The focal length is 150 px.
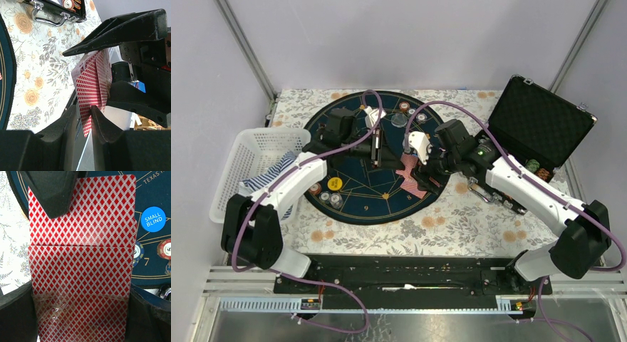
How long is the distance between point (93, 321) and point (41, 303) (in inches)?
1.45

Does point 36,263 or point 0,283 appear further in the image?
point 0,283

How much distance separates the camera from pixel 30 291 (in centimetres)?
9.9

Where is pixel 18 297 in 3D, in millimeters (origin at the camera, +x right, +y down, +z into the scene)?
(-38, 23, 85)

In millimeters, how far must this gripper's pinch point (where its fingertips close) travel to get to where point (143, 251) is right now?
192

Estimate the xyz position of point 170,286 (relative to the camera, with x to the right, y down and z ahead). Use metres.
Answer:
(0.182, 0.064, 0.333)

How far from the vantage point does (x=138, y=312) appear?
0.080 meters

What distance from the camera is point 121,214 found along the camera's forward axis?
8.5cm

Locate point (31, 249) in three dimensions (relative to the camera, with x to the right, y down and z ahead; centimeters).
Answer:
(-3.3, -0.4, 9.1)

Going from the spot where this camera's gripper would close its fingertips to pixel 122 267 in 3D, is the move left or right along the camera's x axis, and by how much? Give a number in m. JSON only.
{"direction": "right", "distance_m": 0.028}

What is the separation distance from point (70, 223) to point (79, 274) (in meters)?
0.031

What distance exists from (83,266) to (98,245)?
1.5cm

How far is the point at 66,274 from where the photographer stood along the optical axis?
94 mm

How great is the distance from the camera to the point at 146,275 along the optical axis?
0.326 metres

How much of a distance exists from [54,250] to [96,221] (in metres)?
0.029

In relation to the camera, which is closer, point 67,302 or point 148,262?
point 67,302

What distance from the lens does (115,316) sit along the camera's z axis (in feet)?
0.329

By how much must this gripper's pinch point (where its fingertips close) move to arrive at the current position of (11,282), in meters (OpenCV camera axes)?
(-0.149, 0.035, 0.167)

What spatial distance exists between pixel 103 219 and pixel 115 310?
0.058 metres

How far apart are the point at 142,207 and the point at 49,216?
10.81 inches

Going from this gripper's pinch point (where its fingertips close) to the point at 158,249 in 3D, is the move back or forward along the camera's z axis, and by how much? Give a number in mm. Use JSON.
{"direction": "forward", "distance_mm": 167}

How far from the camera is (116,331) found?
4.07 inches

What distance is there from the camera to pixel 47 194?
0.259 ft

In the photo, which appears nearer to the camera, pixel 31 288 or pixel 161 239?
pixel 31 288

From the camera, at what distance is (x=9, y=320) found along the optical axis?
0.069m
